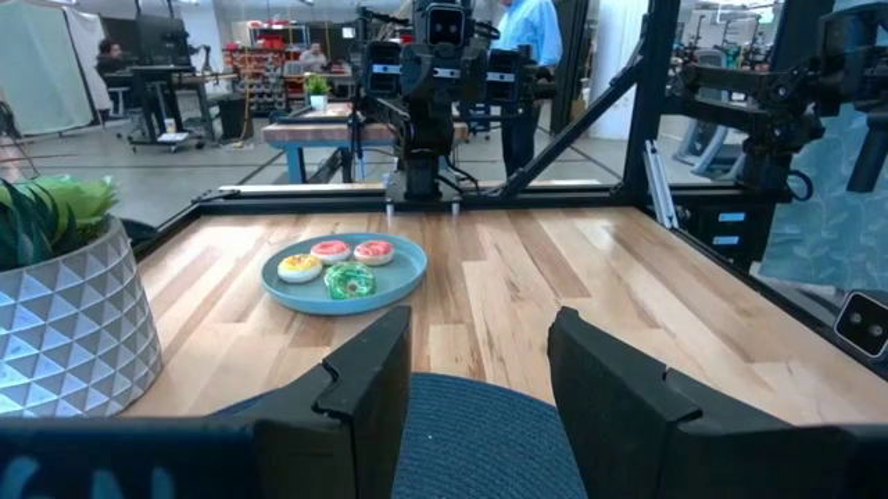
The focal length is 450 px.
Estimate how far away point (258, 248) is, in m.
0.620
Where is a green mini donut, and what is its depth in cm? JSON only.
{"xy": [350, 279], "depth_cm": 49.4}
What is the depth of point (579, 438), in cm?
8.7
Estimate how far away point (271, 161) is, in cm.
426.7
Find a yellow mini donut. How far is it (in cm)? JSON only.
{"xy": [300, 268], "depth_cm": 52.1}
